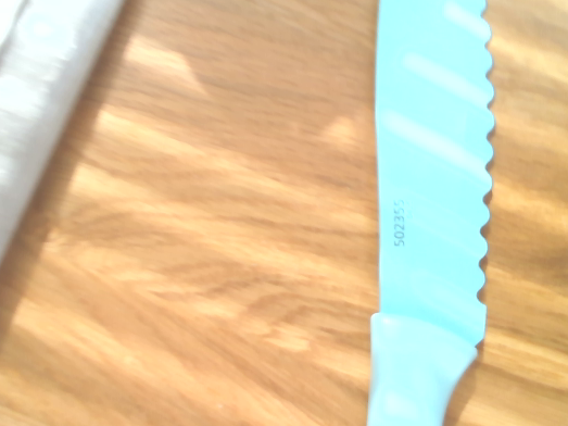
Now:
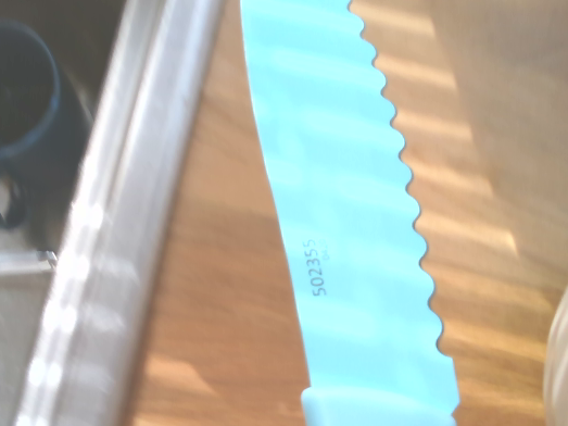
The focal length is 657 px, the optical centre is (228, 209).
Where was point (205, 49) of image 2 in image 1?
out of view
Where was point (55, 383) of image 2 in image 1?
[4, 47]
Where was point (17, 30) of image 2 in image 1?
out of view
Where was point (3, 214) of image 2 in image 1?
out of view
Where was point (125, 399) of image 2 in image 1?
[94, 91]
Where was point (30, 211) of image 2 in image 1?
out of view
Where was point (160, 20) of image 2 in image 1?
out of view
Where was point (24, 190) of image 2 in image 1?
out of view
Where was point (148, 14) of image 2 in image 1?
out of view
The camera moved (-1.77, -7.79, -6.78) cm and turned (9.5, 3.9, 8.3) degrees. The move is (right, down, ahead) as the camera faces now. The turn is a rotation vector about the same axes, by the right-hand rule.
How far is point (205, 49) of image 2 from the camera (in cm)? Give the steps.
In image 1: out of view, so can't triangulate
Depth ≈ 31.6 cm
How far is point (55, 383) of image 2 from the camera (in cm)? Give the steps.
In image 1: (4, 47)
Lens distortion: small
With the camera's turn undone = (4, 47) rotated by (-9.5, -3.9, -8.3) degrees = (-55, 193)
Shift in y = 193 - 383 = -190 px
Pixels from centre = 193 - 209 = -16 px
Depth = (focal length · move down - pixels from centre · move ahead) / shift = (657 · (-7.79) - (-16) · (-6.78)) / (-190) = (-5118.03 - 108.48) / (-190) = -5226.51 / (-190) = 27.5 cm
